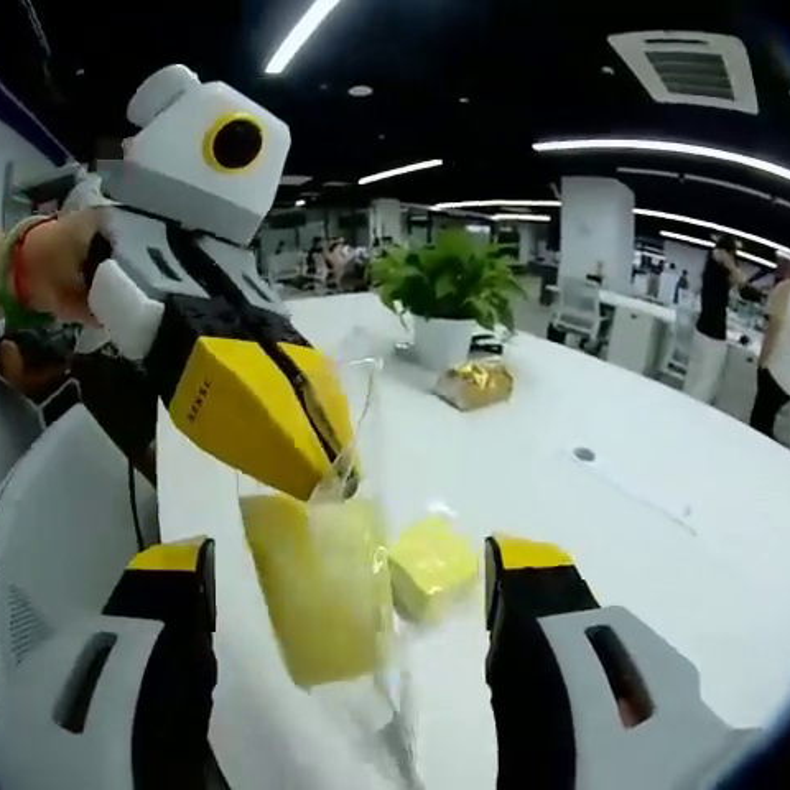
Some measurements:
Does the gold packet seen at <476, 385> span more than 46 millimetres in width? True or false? True
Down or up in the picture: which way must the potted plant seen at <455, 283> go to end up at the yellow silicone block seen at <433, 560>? down
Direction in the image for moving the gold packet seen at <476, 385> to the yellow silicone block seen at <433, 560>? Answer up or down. down
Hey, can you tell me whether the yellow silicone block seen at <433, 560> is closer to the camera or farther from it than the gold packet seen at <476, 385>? closer
